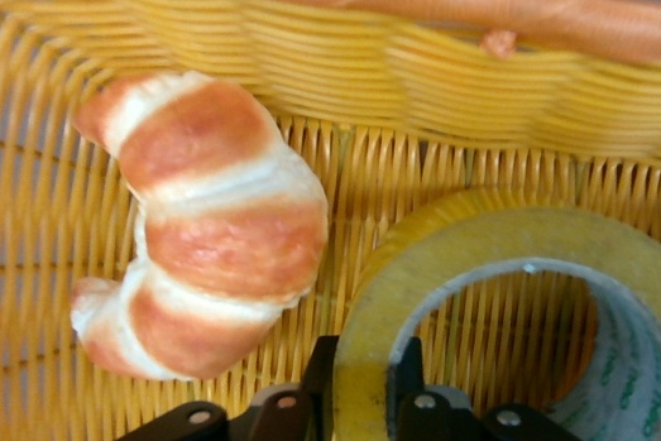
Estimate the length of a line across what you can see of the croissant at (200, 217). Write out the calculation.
True size ≈ 9.2 cm
Edge pixels: (197, 377), (203, 74)
Size in pixels = sqrt((203 - 197)^2 + (377 - 74)^2) = 303 px
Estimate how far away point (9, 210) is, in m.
0.152
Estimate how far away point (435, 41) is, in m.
0.129
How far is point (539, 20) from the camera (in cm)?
12.1
